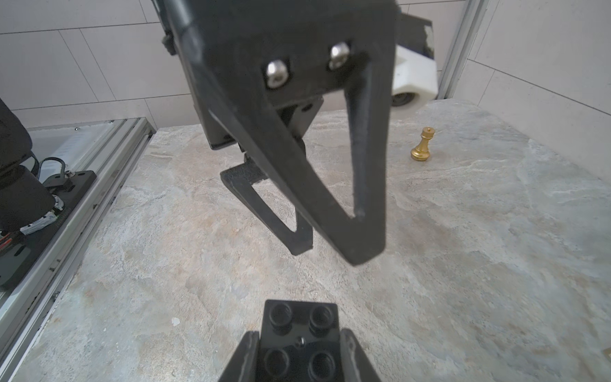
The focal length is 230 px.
Give me the range from the camera to the point at 186,380.
Options: 179 mm | 363 mm
-> 179 mm
The black brick at 298,351 is how far from the camera?
Options: 80 mm | 53 mm | 120 mm | 35 mm
-> 80 mm
Is the point at 379,114 located more distant from the camera compared to the point at 78,252?
Options: Yes | No
-> No
Depth reading at the point at 505,187?
Options: 168 mm | 355 mm | 751 mm
-> 355 mm
Compute the depth of the point at 552,118 in camera coordinates.
Options: 421 mm | 794 mm | 1500 mm
-> 421 mm
Tell me how far into the scene the point at 380,26 sits, measured from the camera.
Options: 67 mm | 31 mm
-> 67 mm
Estimate the camera's range to the point at 50,161.
Options: 705 mm | 1317 mm | 202 mm | 378 mm
-> 378 mm
